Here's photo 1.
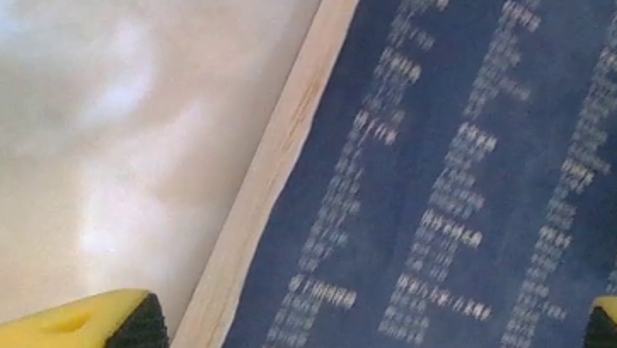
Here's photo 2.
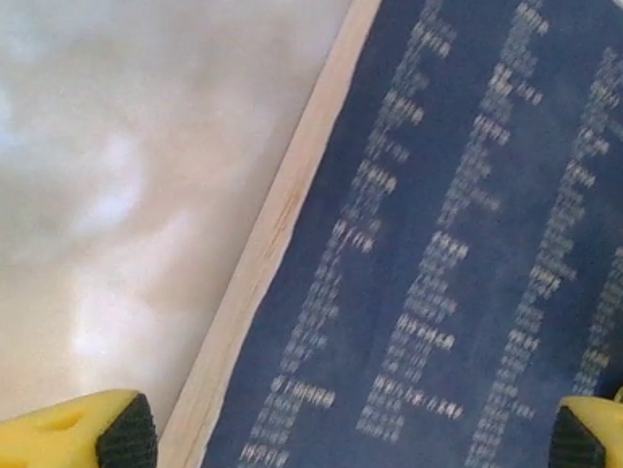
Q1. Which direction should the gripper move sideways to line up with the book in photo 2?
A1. right

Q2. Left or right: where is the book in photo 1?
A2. right

